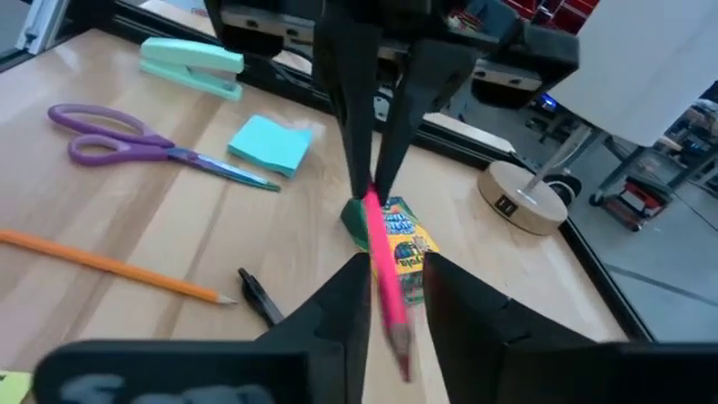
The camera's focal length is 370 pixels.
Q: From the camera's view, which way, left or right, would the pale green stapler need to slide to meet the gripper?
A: right
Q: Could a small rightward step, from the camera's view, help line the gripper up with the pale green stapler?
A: no
